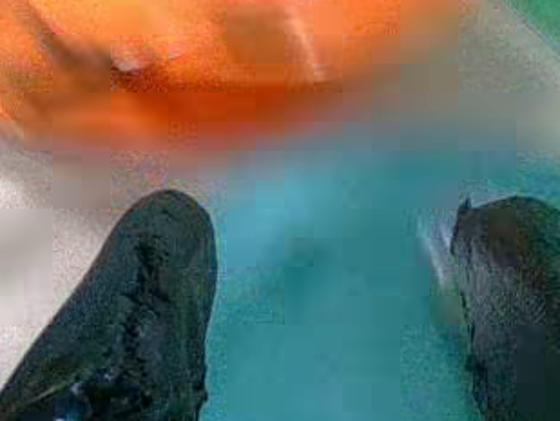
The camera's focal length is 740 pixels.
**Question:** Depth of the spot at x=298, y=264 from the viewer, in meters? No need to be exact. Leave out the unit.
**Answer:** 0.22

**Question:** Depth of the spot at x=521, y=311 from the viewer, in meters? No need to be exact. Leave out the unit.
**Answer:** 0.08

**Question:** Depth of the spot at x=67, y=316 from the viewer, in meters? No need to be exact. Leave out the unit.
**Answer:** 0.07

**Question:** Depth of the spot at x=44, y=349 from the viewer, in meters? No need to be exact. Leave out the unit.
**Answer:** 0.07

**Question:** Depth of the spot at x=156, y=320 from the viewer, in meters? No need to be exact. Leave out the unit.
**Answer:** 0.07

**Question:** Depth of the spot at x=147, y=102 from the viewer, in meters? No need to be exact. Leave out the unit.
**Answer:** 0.32

